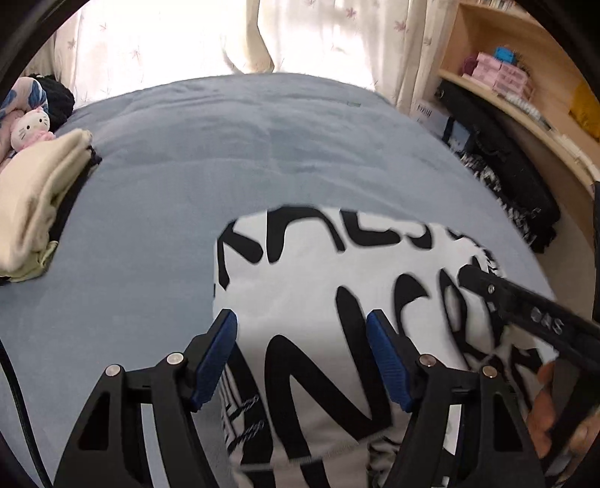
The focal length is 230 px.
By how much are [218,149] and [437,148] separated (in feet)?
1.688

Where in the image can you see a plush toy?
(29, 123)

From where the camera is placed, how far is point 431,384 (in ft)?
0.189

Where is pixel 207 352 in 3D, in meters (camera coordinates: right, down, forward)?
(-0.037, 0.042, 0.079)

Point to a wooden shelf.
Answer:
(525, 93)

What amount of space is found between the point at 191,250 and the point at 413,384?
0.666ft

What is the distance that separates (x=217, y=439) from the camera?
108 millimetres

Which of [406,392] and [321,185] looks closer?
[406,392]

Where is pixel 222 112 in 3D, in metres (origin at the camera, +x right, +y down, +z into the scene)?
(-0.159, -0.275, 0.410)

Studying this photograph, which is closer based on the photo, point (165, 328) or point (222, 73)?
point (165, 328)

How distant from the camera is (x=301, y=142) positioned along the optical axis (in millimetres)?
364

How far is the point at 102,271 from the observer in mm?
168

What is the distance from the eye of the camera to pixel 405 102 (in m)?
0.905

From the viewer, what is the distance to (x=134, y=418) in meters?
0.049

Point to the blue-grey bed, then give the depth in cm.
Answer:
(224, 149), 32.2 cm

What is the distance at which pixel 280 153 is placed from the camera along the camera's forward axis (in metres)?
0.332

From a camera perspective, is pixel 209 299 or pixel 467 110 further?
pixel 467 110

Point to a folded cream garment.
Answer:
[37, 195]

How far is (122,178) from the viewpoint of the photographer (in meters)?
0.258

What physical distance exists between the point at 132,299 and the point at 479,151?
106.1 cm

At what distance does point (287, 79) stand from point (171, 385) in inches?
34.78
